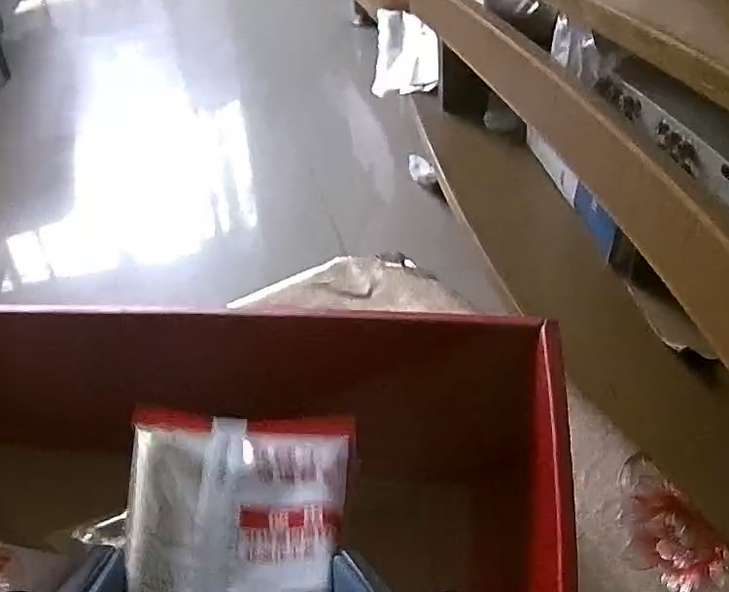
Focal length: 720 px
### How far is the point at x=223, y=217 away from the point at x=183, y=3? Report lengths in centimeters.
Roughly 121.8 cm.

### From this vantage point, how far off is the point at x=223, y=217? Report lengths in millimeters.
Roughly 946 mm.

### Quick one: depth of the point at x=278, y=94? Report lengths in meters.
Roughly 1.279 m.

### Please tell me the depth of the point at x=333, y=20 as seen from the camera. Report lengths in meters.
Roughly 1.632 m.

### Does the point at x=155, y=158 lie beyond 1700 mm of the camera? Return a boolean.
False

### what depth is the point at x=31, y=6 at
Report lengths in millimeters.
Roughly 2112 mm.

